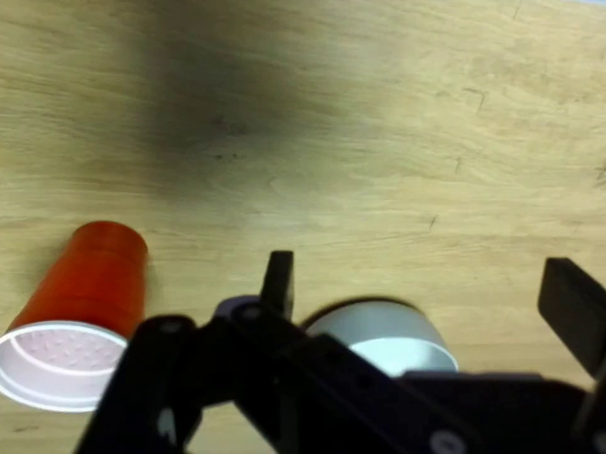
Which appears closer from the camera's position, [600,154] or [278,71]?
[278,71]

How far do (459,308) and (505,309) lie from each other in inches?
2.40

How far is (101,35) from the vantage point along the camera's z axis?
30.8 cm

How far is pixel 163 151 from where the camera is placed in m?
0.363

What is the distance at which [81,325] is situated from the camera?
29.3 cm

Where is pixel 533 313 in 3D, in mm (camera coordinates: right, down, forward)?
(276, 104, 545)

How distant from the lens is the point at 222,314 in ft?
0.386

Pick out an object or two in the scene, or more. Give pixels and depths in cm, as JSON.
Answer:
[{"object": "pale wood-grain worktop", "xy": [481, 158], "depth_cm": 39.9}, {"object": "pale grey bowl", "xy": [377, 328], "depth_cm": 45.9}, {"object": "red plastic cup", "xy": [87, 292], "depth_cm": 32.2}]

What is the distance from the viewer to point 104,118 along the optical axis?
34.3 centimetres

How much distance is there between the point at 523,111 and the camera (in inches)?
14.75

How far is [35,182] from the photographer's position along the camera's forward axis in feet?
1.207

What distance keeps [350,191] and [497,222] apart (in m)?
0.158

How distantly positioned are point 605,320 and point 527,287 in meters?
0.431

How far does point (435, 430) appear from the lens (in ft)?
0.231

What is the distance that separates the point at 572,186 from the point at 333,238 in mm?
232

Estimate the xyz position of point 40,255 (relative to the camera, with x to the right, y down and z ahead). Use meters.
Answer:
(-0.228, 0.025, 0.412)

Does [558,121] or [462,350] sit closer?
[558,121]
